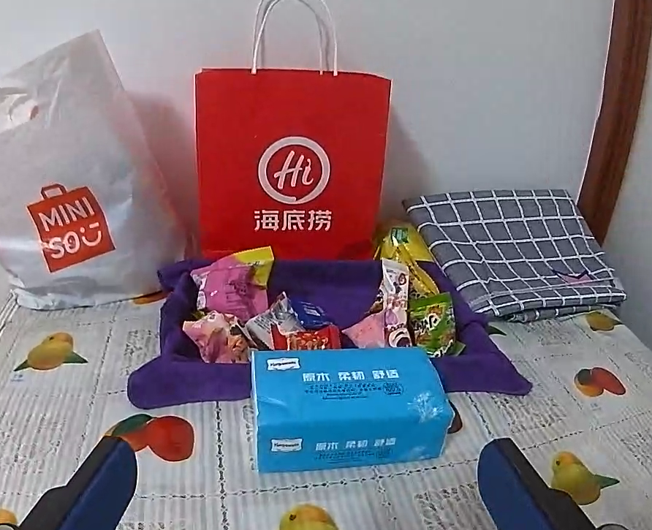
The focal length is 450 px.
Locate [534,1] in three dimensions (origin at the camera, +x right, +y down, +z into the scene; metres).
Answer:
(0.333, -0.432, 0.574)

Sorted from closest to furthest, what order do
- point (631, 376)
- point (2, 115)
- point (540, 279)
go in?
1. point (2, 115)
2. point (631, 376)
3. point (540, 279)

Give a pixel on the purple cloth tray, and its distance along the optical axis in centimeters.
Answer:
(184, 381), 37.6 centimeters

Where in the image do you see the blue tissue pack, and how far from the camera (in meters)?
(349,410), 0.318 meters

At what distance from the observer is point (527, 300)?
545mm

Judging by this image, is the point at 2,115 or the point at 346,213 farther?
the point at 346,213

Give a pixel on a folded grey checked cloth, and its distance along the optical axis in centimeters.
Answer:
(520, 249), 64.8 centimeters

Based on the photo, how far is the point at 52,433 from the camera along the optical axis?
0.325 m

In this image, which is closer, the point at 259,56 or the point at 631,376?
the point at 631,376

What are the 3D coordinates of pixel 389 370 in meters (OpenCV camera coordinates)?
(0.052, 0.085, 0.358)

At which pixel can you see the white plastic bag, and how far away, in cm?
(52,191), 42.7 cm

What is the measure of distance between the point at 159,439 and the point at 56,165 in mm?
302

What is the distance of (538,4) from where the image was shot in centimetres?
57.7

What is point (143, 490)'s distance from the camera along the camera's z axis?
0.292 meters

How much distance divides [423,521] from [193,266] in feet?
1.279

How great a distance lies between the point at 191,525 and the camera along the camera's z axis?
0.891 feet

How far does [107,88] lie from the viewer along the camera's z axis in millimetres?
410

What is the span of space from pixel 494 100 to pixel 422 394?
0.519 metres

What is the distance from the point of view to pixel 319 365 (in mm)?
357

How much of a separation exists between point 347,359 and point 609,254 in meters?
0.664

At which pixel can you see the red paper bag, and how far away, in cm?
[292, 154], 51.4 cm

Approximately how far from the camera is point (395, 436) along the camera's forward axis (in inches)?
12.88
